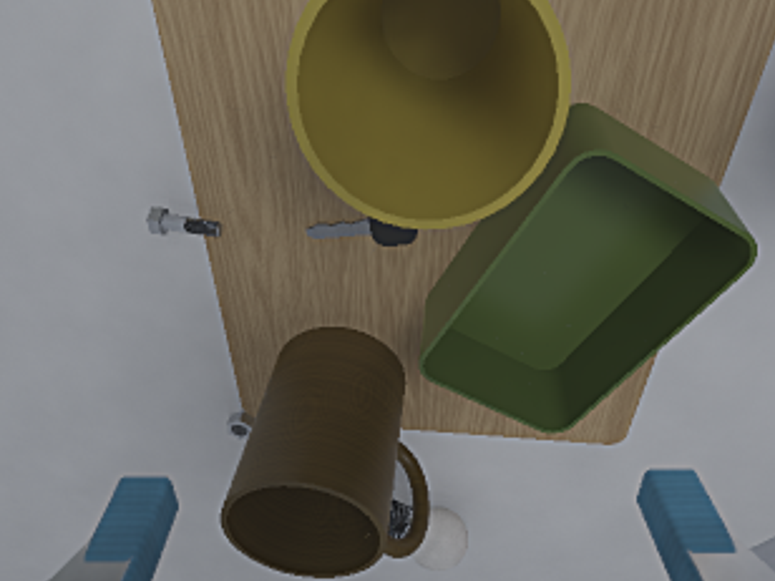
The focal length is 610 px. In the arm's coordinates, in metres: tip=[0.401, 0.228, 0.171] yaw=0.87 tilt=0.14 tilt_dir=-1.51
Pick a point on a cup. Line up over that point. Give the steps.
Cup: at (429, 81)
Spot straight below the gripper: (433, 224)
Offset right in the picture ≈ -0.007 m
Offset up in the picture ≈ 0.013 m
Picture right, in the arm's axes = (cos(yaw), sin(yaw)) = (cos(0.87), sin(0.87)) = (0.645, 0.764)
Picture up, in the arm's axes = (-sin(yaw), cos(yaw)) = (-0.764, 0.645)
Move = offset right × picture right + offset up × picture up = -0.007 × (0.645, 0.764) + 0.013 × (-0.764, 0.645) = (-0.014, 0.003) m
Goal = tip + move = (0.401, 0.228) + (-0.014, 0.003) = (0.387, 0.231) m
Length of the move = √((-0.014)² + 0.003²) = 0.014 m
Lined up before the move (within 0.02 m)? 0.014 < 0.02, so yes
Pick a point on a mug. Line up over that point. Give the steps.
Mug: at (330, 448)
Spot straight below the gripper: (433, 224)
Offset right in the picture ≈ -0.044 m
Offset up in the picture ≈ -0.122 m
Picture right, in the arm's axes = (cos(yaw), sin(yaw)) = (cos(0.87), sin(0.87)) = (0.645, 0.764)
Picture up, in the arm's axes = (-sin(yaw), cos(yaw)) = (-0.764, 0.645)
Move = offset right × picture right + offset up × picture up = -0.044 × (0.645, 0.764) + (-0.122) × (-0.764, 0.645) = (0.065, -0.112) m
Goal = tip + move = (0.401, 0.228) + (0.065, -0.112) = (0.466, 0.116) m
Length of the move = √(0.065² + (-0.112)²) = 0.129 m
Lined up before the move (within 0.02 m)? 0.129 ≥ 0.02, so no
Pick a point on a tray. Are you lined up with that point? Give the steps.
Tray: at (582, 277)
Spot straight below the gripper: (433, 224)
Offset right in the picture ≈ 0.070 m
Offset up in the picture ≈ -0.080 m
Picture right, in the arm's axes = (cos(yaw), sin(yaw)) = (cos(0.87), sin(0.87)) = (0.645, 0.764)
Picture up, in the arm's axes = (-sin(yaw), cos(yaw)) = (-0.764, 0.645)
Move = offset right × picture right + offset up × picture up = 0.070 × (0.645, 0.764) + (-0.080) × (-0.764, 0.645) = (0.106, 0.002) m
Goal = tip + move = (0.401, 0.228) + (0.106, 0.002) = (0.507, 0.230) m
Length of the move = √(0.106² + 0.002²) = 0.106 m
Lined up (within 0.02 m)? 0.106 ≥ 0.02, so no
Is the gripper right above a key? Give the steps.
Key: at (366, 227)
Spot straight below the gripper: (433, 224)
Offset right in the picture ≈ -0.035 m
Offset up in the picture ≈ -0.056 m
Picture right, in the arm's axes = (cos(yaw), sin(yaw)) = (cos(0.87), sin(0.87)) = (0.645, 0.764)
Picture up, in the arm's axes = (-sin(yaw), cos(yaw)) = (-0.764, 0.645)
Move = offset right × picture right + offset up × picture up = -0.035 × (0.645, 0.764) + (-0.056) × (-0.764, 0.645) = (0.020, -0.063) m
Goal = tip + move = (0.401, 0.228) + (0.020, -0.063) = (0.421, 0.165) m
Length of the move = √(0.020² + (-0.063)²) = 0.066 m
Lined up (within 0.02 m)? 0.066 ≥ 0.02, so no
